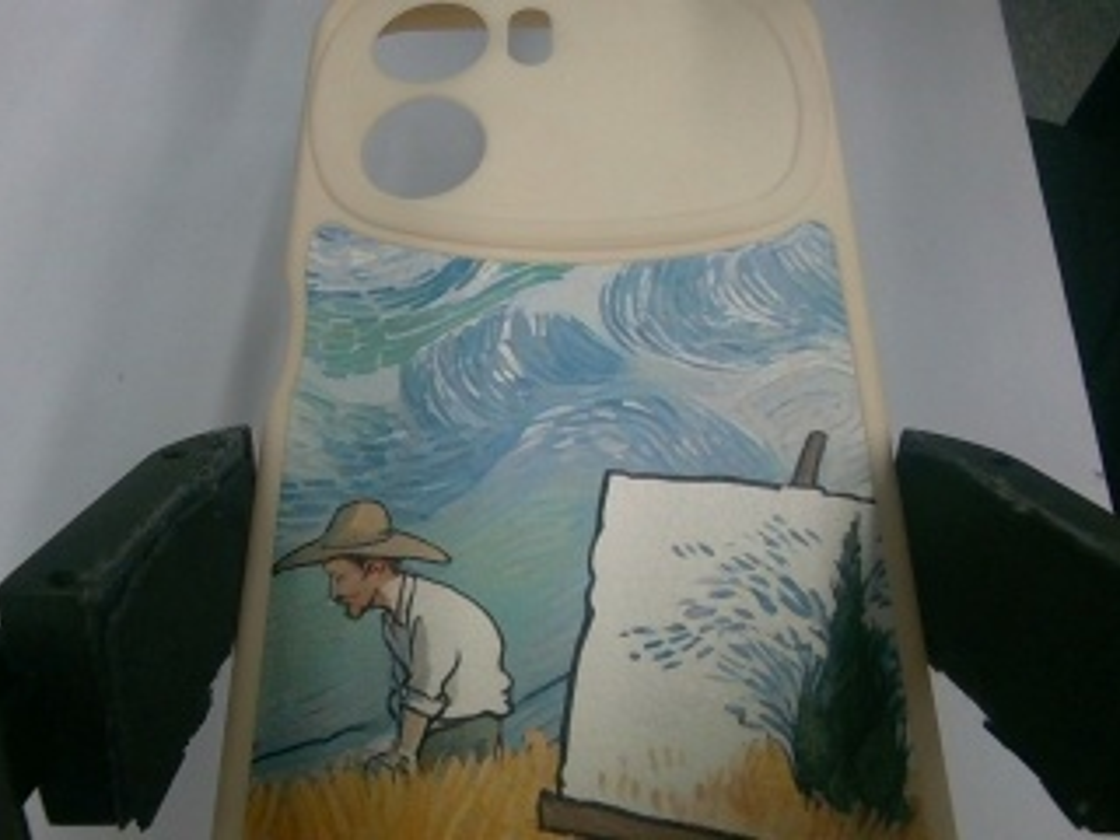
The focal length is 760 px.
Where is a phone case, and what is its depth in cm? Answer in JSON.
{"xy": [582, 638], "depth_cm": 8.0}
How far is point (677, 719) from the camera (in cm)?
7.7
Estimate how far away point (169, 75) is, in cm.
24.3
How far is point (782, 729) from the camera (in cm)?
7.7
